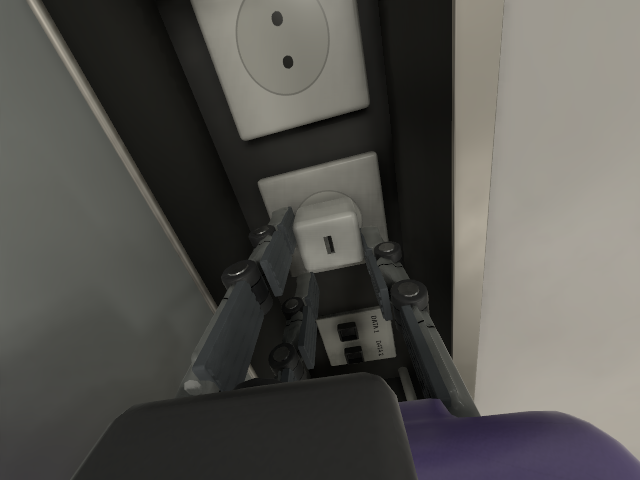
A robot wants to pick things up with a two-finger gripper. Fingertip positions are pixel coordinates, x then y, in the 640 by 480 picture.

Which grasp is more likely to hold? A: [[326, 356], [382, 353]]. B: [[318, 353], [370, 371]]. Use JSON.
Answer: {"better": "A", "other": "slips"}

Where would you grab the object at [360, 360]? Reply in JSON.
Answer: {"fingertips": [[334, 356], [373, 350]]}

